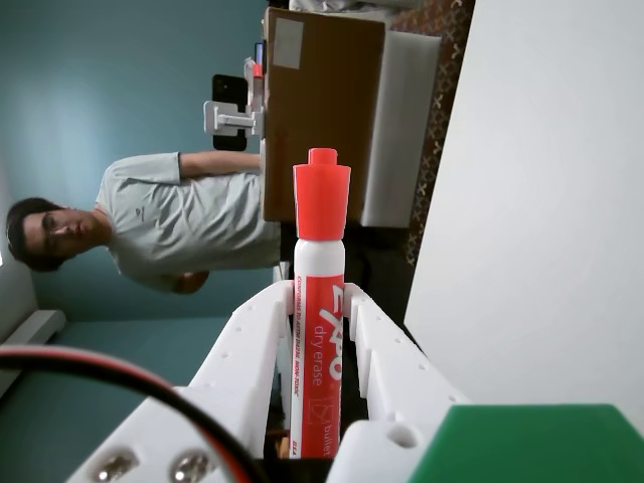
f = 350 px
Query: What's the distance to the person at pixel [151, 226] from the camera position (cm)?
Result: 120.2
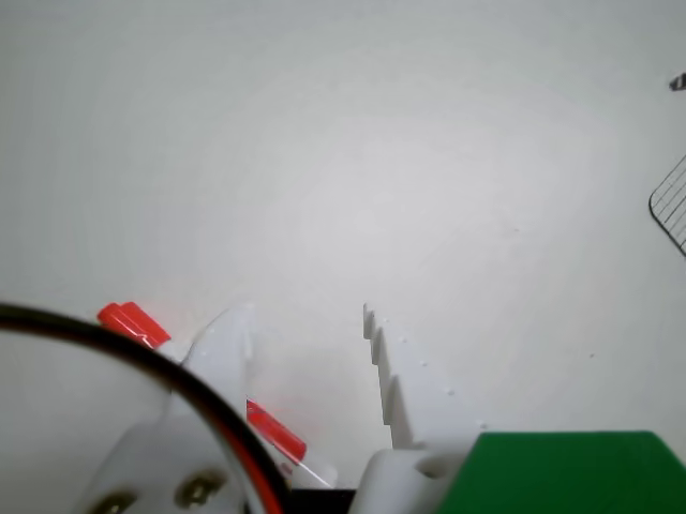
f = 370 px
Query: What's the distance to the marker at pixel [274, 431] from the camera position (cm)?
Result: 18.4
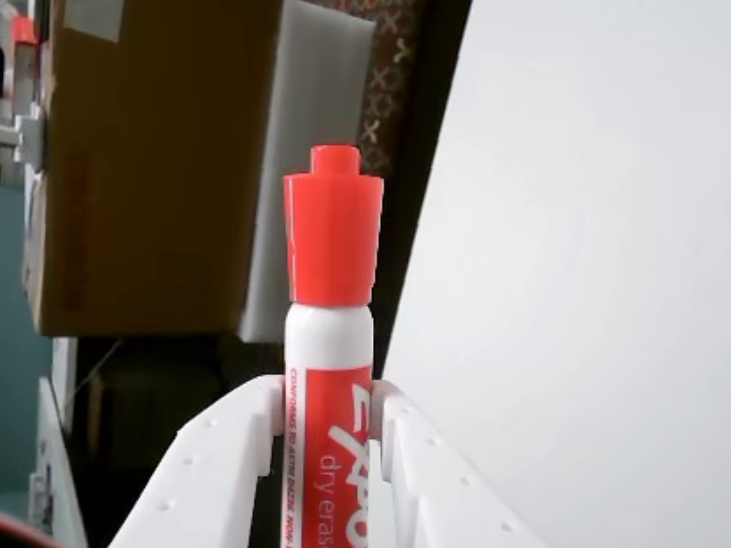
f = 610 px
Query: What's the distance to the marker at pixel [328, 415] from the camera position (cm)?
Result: 13.9
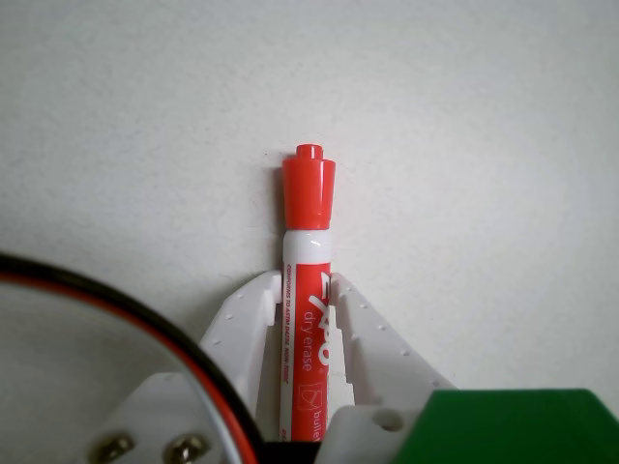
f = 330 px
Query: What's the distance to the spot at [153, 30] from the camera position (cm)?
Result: 11.5
